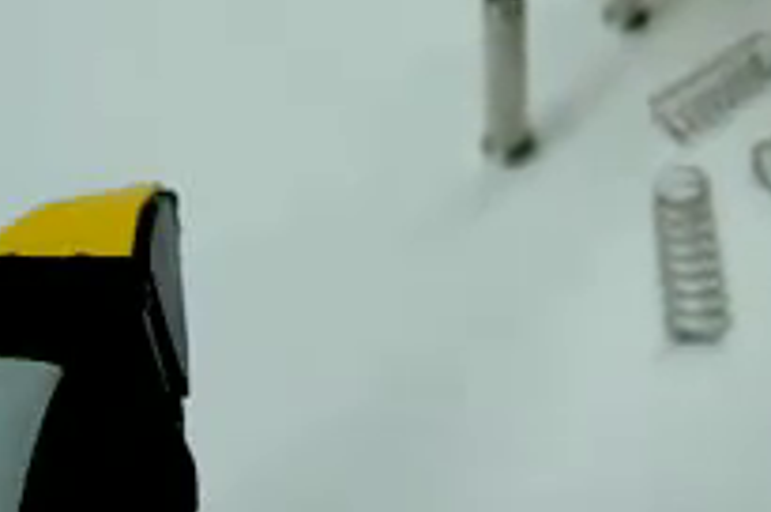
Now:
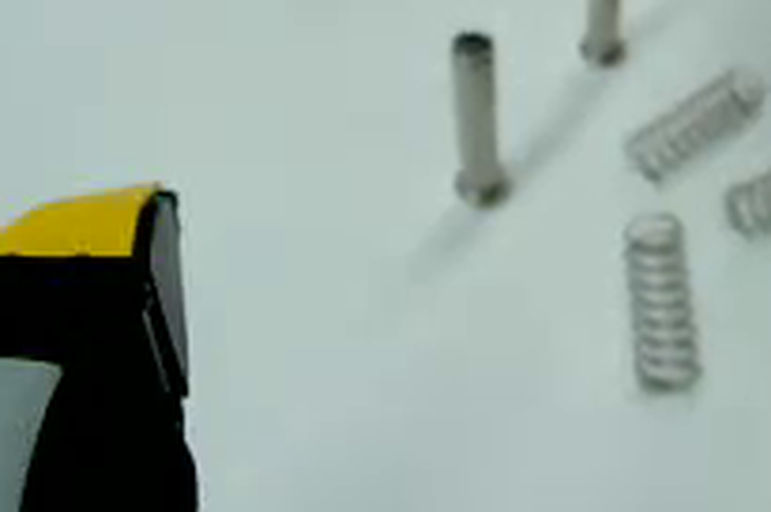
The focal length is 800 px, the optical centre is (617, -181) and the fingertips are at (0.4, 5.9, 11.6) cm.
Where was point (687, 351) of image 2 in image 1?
[715, 302]
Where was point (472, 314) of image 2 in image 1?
[497, 267]
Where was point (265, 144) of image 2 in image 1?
[285, 110]
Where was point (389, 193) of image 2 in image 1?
[412, 155]
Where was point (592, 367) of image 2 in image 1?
[618, 321]
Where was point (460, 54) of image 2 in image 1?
[491, 6]
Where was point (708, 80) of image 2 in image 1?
[732, 44]
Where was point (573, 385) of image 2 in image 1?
[598, 340]
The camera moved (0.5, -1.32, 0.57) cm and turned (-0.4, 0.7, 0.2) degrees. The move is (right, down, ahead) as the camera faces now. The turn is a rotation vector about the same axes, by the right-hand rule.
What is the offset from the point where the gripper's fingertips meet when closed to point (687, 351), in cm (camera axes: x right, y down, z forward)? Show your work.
In image 1: (715, 302)
Lens distortion: too large to triangulate
Estimated depth ≈ 17.1 cm
Right of the camera ≈ 1.8 cm
Down from the camera ≈ 13.6 cm
Offset = (right, down, depth) - fingertips = (1.8, 13.6, 17.1) - (0.4, 5.9, 11.6) = (1.4, 7.7, 5.5) cm
If I closed now, would that point be between the fingertips? no
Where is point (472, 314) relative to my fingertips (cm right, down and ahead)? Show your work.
In image 1: (497, 267)
Lens distortion: too large to triangulate
Estimated depth ≈ 17.9 cm
Right of the camera ≈ -3.8 cm
Down from the camera ≈ 13.0 cm
Offset = (right, down, depth) - fingertips = (-3.8, 13.0, 17.9) - (0.4, 5.9, 11.6) = (-4.2, 7.1, 6.3) cm
If I closed now, would that point be between the fingertips? no
